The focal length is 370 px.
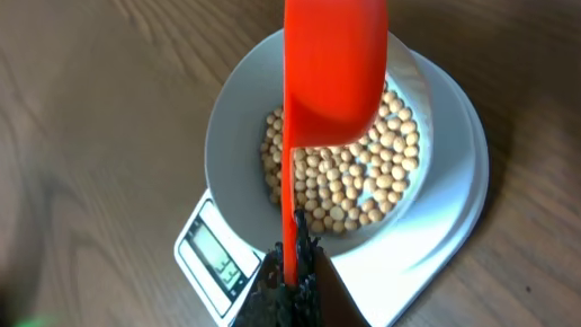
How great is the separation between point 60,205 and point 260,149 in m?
0.32

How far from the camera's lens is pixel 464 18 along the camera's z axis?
0.748 feet

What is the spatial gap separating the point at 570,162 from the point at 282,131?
0.15m

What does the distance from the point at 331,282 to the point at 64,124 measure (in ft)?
1.56

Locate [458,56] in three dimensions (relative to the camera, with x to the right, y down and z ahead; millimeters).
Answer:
(105, -66, 225)

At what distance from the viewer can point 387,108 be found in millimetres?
194

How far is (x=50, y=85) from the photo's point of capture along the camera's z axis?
482 mm

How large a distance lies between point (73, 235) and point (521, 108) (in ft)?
1.38

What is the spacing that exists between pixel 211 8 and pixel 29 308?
1.254 ft

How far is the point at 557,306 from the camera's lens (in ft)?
0.59

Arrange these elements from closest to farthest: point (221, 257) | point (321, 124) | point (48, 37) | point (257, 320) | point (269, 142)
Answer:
point (257, 320) → point (321, 124) → point (269, 142) → point (221, 257) → point (48, 37)

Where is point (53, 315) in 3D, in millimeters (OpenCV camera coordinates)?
(-247, 158, 381)

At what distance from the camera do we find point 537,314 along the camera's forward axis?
18.4 centimetres

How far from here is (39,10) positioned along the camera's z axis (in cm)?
54.8

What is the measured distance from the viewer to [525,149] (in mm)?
199

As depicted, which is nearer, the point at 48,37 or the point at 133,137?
the point at 133,137

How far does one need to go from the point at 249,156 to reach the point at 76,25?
16.26 inches

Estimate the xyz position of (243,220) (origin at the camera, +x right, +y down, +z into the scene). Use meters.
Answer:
(-0.024, 0.029, 0.191)

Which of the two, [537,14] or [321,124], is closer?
[321,124]

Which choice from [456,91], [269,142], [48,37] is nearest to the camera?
[456,91]

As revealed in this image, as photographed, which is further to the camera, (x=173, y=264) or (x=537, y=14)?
(x=173, y=264)

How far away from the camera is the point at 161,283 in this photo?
1.028 feet

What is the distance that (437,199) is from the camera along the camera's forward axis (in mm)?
181
